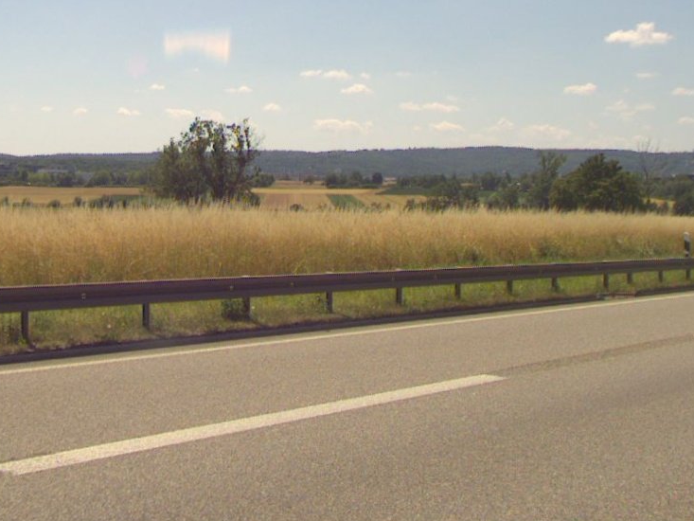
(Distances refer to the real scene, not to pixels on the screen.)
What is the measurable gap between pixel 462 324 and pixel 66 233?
6609 millimetres

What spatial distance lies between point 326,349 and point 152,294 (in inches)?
92.9

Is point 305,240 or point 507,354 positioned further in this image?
point 305,240

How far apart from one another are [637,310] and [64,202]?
11.2 metres

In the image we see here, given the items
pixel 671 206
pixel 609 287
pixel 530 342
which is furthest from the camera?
pixel 671 206

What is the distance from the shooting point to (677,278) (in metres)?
27.0

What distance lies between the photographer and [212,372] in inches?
382

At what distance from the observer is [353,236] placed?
2144cm

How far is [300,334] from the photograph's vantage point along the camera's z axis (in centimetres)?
1333

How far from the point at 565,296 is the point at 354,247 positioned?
173 inches

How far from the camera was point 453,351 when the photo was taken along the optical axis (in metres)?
12.0

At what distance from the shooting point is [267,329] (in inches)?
534

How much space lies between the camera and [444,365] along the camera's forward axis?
10.9 m

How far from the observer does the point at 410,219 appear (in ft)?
89.1

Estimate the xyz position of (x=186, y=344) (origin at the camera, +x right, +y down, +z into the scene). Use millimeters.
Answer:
(-2057, 1042, 11950)

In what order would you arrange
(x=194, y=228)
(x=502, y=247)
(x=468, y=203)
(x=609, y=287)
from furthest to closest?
1. (x=468, y=203)
2. (x=502, y=247)
3. (x=609, y=287)
4. (x=194, y=228)

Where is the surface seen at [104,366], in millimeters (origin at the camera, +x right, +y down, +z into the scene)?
(-2594, 1108, 9876)

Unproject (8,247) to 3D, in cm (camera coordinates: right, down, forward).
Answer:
(-556, -18, 1482)

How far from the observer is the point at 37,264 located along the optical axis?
14.7 meters

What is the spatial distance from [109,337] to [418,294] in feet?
25.9

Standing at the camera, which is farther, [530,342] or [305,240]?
[305,240]

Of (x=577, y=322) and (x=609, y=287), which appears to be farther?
(x=609, y=287)

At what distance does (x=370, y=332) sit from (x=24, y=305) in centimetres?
526
